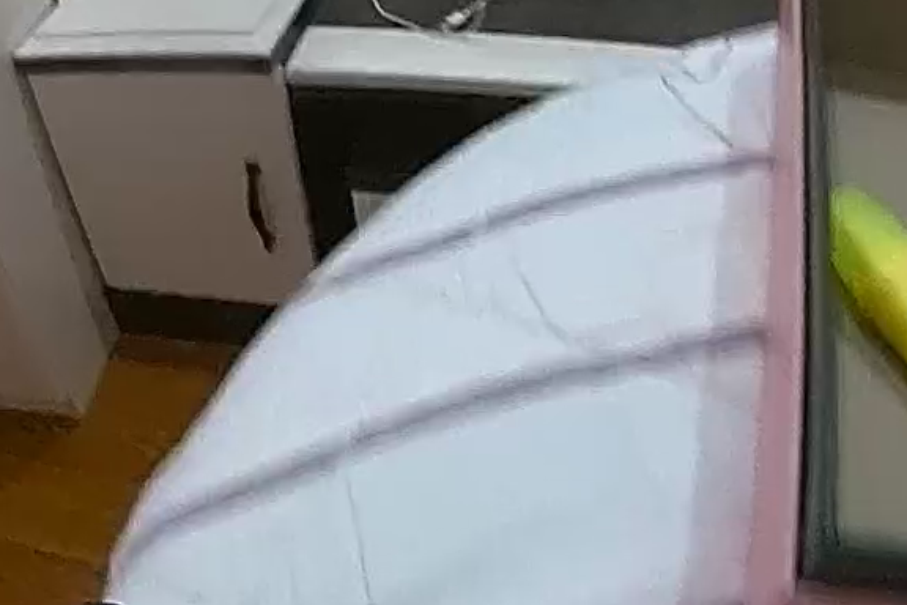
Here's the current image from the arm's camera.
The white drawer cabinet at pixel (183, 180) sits 98.9 cm from the camera.
